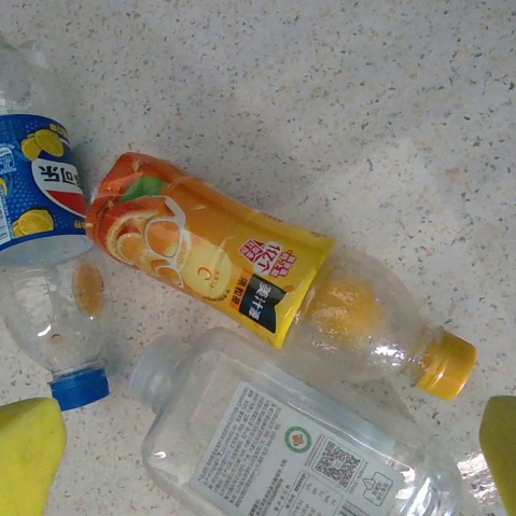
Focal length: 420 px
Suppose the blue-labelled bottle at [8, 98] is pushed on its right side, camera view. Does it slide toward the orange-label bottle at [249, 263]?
no
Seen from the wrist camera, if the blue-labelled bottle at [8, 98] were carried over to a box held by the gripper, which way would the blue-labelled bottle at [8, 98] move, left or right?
right
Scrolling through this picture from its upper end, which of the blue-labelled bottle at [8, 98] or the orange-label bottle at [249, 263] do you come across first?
the blue-labelled bottle
